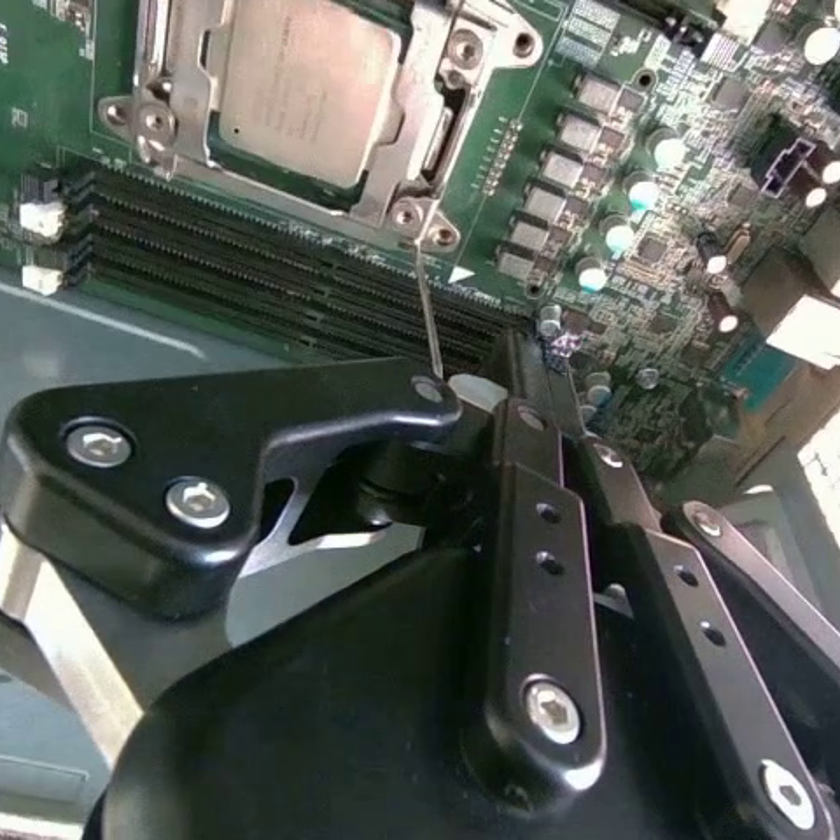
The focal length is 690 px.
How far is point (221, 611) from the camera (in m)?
0.074
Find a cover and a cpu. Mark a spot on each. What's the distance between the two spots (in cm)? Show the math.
Cover: pixel (370, 196), depth ≈ 18.9 cm
Cpu: pixel (305, 90), depth ≈ 17.2 cm
Gap across the image ≈ 2.5 cm
Depth gap = 18.9 − 17.2 = 1.7 cm
Total distance = √(gap across the image² + depth gap²) = √(2.5² + 1.7²) = 3.0 cm
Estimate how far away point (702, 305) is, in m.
0.217
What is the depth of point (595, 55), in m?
0.171
